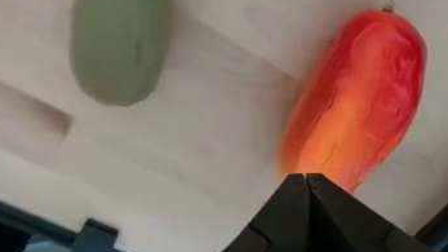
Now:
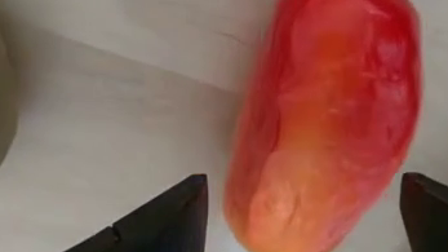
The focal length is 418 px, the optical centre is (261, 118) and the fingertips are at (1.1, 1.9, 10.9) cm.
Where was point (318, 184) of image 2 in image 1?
[348, 141]
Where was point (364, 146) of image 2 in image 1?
[380, 123]
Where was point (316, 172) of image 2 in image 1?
[349, 132]
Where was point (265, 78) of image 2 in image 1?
[329, 68]
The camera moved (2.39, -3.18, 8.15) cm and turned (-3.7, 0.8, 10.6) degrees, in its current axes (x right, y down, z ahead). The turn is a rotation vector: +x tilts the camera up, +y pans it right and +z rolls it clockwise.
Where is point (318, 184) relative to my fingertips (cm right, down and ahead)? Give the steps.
Match in image 1: (348, 141)
Lens distortion: small
Corrected for the turn = (348, 141) rotated by (3.7, -0.8, -10.6) degrees = (342, 98)
Shift in y = 98 - 184 = -86 px
Pixels from centre = 98 - 118 = -20 px
Depth = (focal length * move down - pixels from centre * move ahead) / shift = (418 * (-3.18) - (-20) * 8.15) / (-86) = (-1329.24 - (-163)) / (-86) = -1166.24 / (-86) = 13.6 cm
Right of the camera = (x - centre x) * depth / focal length = (318 - 261) * 13.6 / 418 = 1.9 cm
Down from the camera = (y - centre y) * depth / focal length = (184 - 118) * 13.6 / 418 = 2.1 cm
From the fingertips = (right, down, depth) - fingertips = (1.9, 2.1, 13.6) - (1.1, 1.9, 10.9) = (0.8, 0.2, 2.7) cm
Is that point where the fingertips would close? no
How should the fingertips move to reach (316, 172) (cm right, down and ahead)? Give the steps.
Match in image 1: (349, 132)
Lens distortion: small
Corrected for the turn = (349, 132) rotated by (3.7, -0.8, -10.6) degrees = (342, 89)
Shift in y = 89 - 172 = -83 px
Pixels from centre = 89 - 118 = -29 px
Depth = (focal length * move down - pixels from centre * move ahead) / shift = (418 * (-3.18) - (-29) * 8.15) / (-83) = (-1329.24 - (-236.35)) / (-83) = -1092.89 / (-83) = 13.2 cm
Right of the camera = (x - centre x) * depth / focal length = (316 - 261) * 13.2 / 418 = 1.7 cm
Down from the camera = (y - centre y) * depth / focal length = (172 - 118) * 13.2 / 418 = 1.7 cm
From the fingertips = (right, down, depth) - fingertips = (1.7, 1.7, 13.2) - (1.1, 1.9, 10.9) = (0.6, -0.2, 2.3) cm
Is that point where the fingertips would close? no
